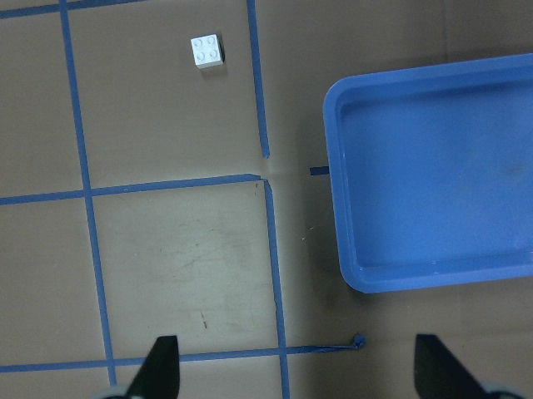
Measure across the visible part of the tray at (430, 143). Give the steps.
True span ≈ 26.6 cm
Opposite edges: (426, 66), (449, 283)
Apparent span = sqrt((449 - 426)^2 + (283 - 66)^2) = 218 px
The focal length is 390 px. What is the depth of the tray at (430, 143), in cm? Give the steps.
Depth = focal length * true span / apparent span = 390 * 26.6 / 218 = 47.6 cm
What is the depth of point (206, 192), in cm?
51.4
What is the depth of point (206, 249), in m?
0.52
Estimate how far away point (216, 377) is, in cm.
53.6
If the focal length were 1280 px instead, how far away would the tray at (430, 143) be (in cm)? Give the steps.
Depth = focal length * true span / apparent span = 1280 * 26.6 / 218 = 156.2 cm
